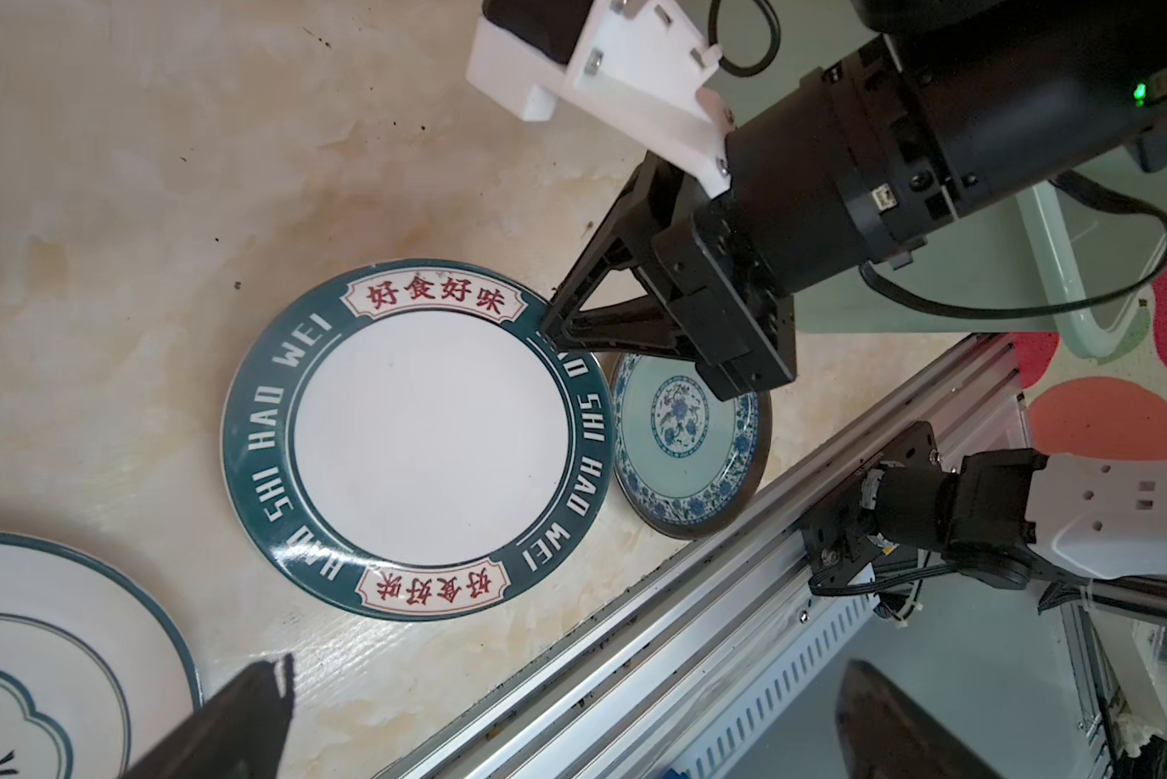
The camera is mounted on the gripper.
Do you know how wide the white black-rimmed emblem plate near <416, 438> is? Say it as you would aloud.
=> Nineteen centimetres
